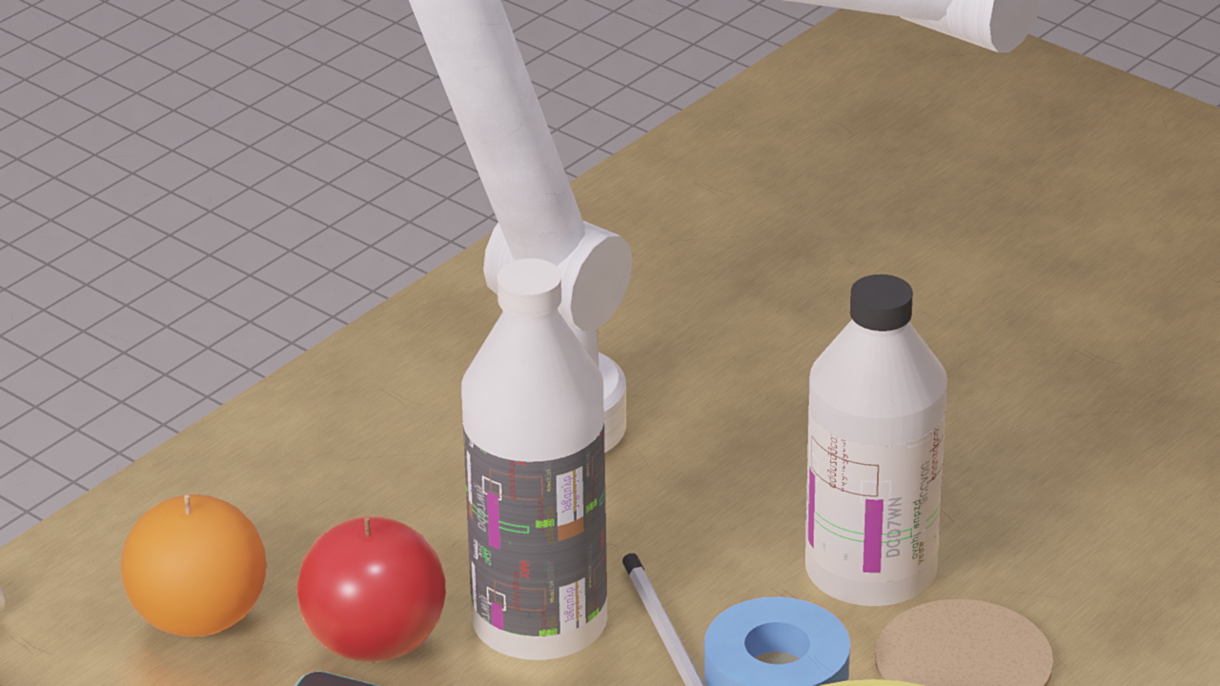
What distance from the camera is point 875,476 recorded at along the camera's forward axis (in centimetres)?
173.9

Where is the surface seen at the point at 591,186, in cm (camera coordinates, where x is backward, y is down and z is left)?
(-210.7, -9.3, 1.1)

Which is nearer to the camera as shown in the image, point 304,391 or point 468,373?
point 468,373

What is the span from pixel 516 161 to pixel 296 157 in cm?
162.1

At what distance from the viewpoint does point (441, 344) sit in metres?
1.976

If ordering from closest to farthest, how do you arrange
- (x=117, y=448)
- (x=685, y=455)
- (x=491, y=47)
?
(x=491, y=47) → (x=685, y=455) → (x=117, y=448)

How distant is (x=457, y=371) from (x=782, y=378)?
178 mm

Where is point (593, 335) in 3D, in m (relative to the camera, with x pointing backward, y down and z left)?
(-1.863, -0.004, 0.009)

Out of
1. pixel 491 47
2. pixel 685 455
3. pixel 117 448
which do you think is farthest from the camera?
pixel 117 448

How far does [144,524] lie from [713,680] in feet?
0.950

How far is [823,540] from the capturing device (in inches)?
69.99

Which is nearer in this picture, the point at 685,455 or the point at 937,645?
the point at 937,645

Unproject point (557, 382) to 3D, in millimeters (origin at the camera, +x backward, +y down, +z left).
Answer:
(-1672, 19, 25)

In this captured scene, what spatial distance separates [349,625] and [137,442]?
130.3 centimetres

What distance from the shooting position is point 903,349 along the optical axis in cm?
171.9

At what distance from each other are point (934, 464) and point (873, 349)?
75mm

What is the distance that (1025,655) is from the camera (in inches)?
68.79

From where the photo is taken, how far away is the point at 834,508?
1760 mm

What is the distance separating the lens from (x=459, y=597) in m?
1.795

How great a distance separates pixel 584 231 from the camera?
1.827 meters

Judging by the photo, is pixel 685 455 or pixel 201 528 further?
pixel 685 455

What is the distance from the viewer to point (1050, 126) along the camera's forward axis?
2.156 meters

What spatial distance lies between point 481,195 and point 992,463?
146.4 centimetres
